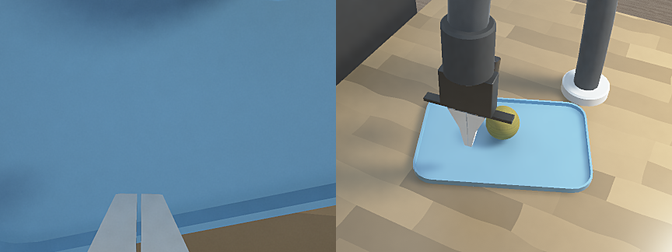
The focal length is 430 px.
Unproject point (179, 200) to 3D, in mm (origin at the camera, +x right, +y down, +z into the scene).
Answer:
(4, 28, 163)

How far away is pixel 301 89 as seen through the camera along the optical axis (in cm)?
14.5

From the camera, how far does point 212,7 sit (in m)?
0.132

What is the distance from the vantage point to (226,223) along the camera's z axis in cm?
15.9

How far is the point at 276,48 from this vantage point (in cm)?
13.8

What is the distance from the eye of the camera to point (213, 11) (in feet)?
0.434

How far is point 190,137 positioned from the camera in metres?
0.151

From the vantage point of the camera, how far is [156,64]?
13.9cm

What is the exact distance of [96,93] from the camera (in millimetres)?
142

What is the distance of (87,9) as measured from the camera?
130 mm

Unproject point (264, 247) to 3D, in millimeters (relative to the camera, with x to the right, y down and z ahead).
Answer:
(38, 49, 178)

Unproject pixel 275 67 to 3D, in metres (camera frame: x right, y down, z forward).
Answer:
(0.034, -0.019, 0.141)
